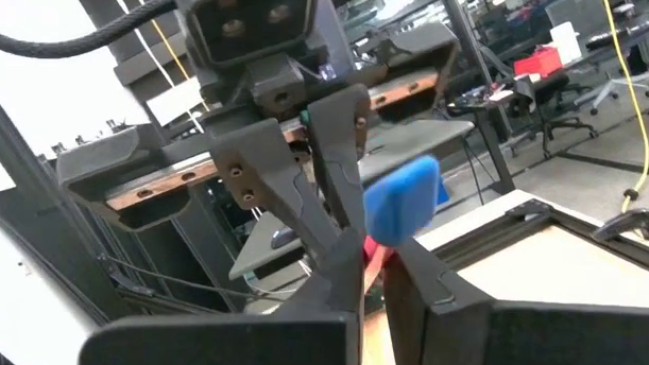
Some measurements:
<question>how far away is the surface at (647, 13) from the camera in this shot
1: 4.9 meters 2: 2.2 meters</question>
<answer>2</answer>
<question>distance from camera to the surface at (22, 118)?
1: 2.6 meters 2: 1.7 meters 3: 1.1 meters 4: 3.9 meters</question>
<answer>1</answer>
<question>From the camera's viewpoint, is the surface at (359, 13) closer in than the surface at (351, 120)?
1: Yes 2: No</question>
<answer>2</answer>
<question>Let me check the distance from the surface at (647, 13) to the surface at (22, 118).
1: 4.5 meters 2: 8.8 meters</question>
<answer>1</answer>
